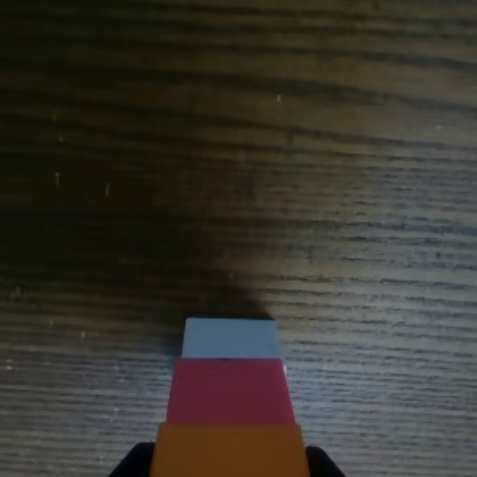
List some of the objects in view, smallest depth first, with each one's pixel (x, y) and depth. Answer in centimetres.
red block: [203, 390], 10.3 cm
light blue block: [203, 338], 13.5 cm

